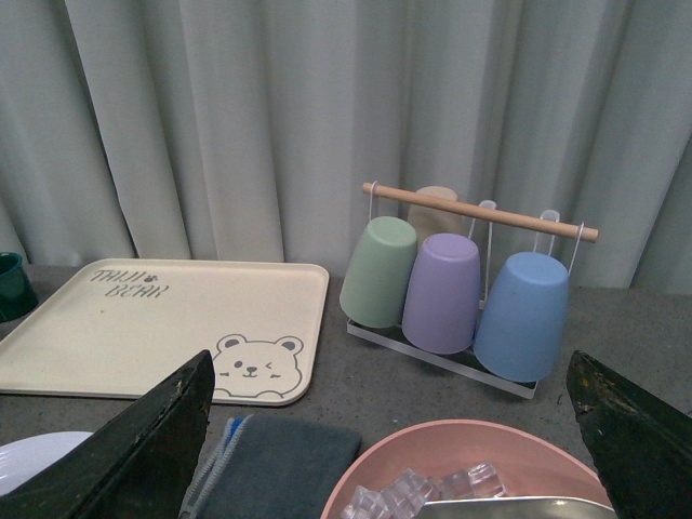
How far away does pixel x=607, y=107 sit from the point where this was shot? Tell me briefly.
Approximately 56.0 cm.
How far away does pixel x=302, y=335 sit from the point where this was shot? Tell me briefly.
Approximately 53.7 cm.
How far away does pixel x=34, y=123 sit from the point where this was shot? Tell me briefly.
Approximately 55.2 cm.
